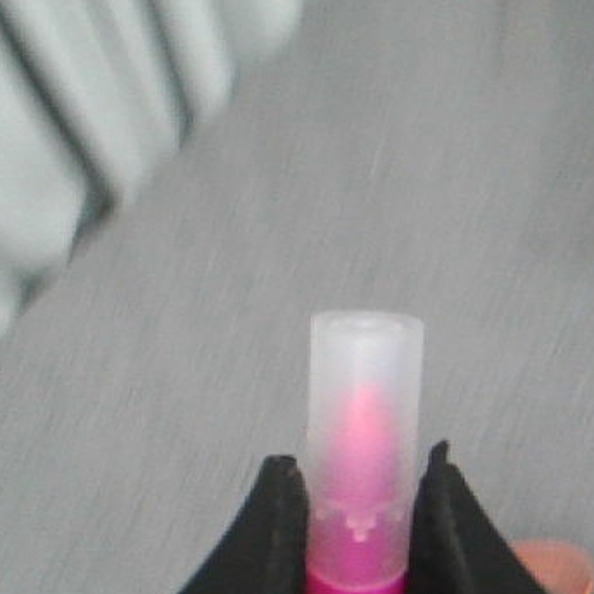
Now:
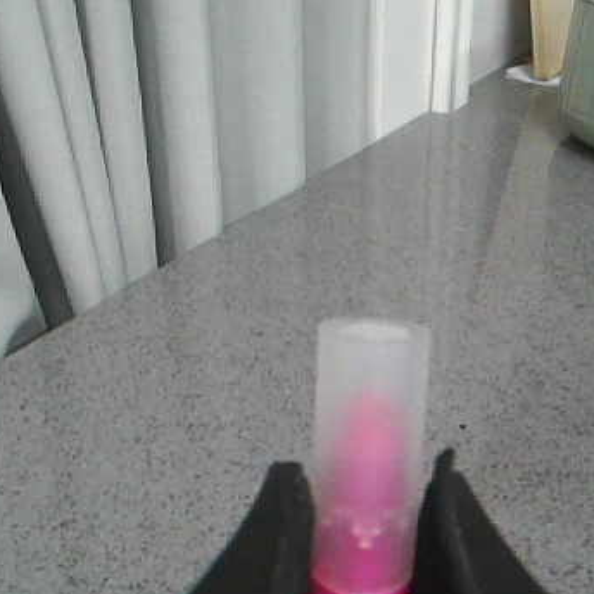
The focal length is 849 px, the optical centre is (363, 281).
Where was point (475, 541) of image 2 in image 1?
on the gripper
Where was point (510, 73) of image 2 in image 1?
out of view
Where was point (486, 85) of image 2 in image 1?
out of view
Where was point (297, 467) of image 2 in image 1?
on the gripper
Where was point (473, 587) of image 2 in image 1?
on the gripper
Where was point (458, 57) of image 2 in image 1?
out of view
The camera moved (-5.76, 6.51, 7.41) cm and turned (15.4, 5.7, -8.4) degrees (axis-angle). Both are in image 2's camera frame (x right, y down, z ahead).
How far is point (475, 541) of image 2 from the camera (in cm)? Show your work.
In image 1: it moves with the camera, so can't triangulate
Depth by eye ≈ 9.1 cm
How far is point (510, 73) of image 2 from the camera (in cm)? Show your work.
In image 1: out of view, so can't triangulate
Depth by eye ≈ 100.5 cm
